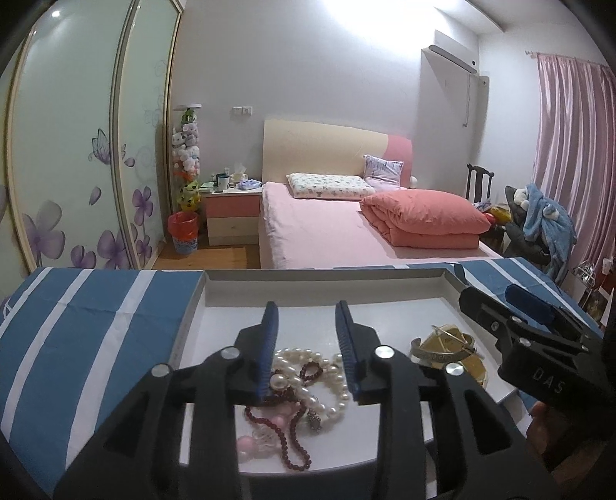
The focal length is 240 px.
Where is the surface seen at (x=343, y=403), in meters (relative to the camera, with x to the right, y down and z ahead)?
(0.029, 0.121, 0.158)

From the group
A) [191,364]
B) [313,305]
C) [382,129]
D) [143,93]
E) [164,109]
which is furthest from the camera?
[382,129]

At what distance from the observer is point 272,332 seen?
3.83 inches

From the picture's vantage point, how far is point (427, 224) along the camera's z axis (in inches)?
41.87

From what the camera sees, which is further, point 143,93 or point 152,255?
point 152,255

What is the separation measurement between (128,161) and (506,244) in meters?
3.23

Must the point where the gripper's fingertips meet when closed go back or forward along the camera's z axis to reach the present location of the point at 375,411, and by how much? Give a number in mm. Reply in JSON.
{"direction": "forward", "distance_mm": 20}

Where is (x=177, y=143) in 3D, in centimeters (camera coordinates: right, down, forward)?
(-102.7, -84.9, 152.7)

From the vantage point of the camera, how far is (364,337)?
89 millimetres

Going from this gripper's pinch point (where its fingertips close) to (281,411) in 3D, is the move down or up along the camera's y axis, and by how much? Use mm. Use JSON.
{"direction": "down", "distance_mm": 79}

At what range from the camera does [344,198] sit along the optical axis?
172.8 cm

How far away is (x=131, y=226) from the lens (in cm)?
119.6

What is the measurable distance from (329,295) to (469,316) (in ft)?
0.56

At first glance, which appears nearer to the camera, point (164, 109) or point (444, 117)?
point (164, 109)

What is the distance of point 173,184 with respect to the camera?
175.3 centimetres

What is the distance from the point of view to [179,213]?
1.70 metres

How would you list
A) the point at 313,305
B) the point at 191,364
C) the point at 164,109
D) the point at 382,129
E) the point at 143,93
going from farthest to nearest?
the point at 382,129 → the point at 164,109 → the point at 143,93 → the point at 313,305 → the point at 191,364

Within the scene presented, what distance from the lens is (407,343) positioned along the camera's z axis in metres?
0.22

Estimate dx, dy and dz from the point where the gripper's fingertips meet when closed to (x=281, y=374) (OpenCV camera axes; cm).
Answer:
(-1.9, 5.7, 2.9)

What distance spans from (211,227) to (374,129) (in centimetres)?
173.8

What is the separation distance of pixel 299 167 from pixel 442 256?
139.3 cm

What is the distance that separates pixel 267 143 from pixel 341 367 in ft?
6.46

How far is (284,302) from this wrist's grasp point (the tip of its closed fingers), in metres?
0.14

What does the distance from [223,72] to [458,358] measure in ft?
7.43

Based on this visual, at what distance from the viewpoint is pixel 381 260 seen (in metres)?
1.01

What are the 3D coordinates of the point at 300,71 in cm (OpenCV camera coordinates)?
(-5.9, -157.3, 163.4)

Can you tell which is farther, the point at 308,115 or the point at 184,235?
the point at 308,115
